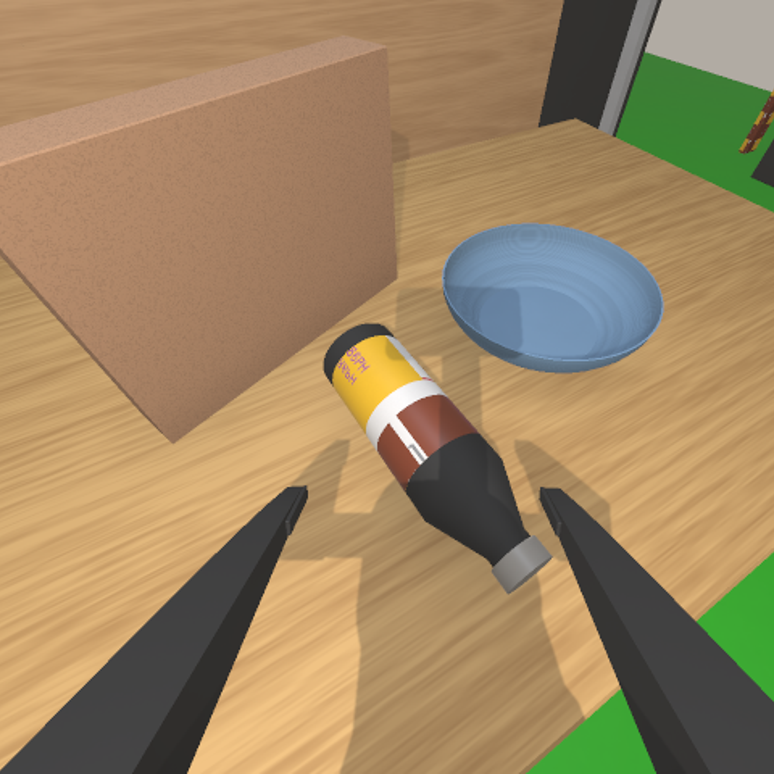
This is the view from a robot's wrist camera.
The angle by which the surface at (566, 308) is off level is 0 deg.
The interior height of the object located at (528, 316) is 44 mm.
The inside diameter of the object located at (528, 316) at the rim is 167 mm.
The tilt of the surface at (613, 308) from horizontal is 42 deg.
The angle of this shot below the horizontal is 51 deg.
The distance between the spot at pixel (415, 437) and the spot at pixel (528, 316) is 188 mm.
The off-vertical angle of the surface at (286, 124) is 0 deg.
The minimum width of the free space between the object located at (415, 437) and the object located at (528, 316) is 44 mm.
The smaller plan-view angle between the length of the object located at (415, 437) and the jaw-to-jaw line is 56 deg.
